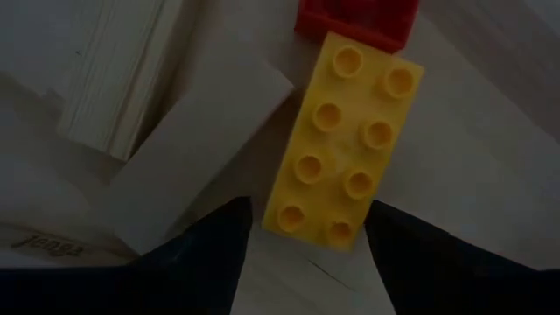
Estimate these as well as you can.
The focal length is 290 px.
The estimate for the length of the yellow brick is 2.3 inches.
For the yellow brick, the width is 1.1 inches.
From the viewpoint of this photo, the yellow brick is 3.1 inches away.
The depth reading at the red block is 3.2 inches.
